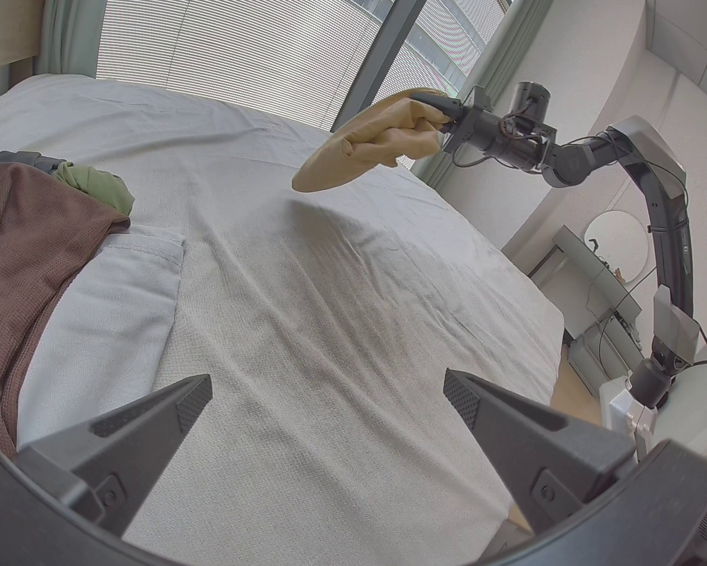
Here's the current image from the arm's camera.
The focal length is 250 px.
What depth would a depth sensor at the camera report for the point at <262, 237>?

roughly 343 millimeters

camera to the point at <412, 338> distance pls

roughly 364 millimeters

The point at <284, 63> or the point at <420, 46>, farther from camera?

the point at <420, 46>

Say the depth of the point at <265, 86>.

roughly 947 millimeters

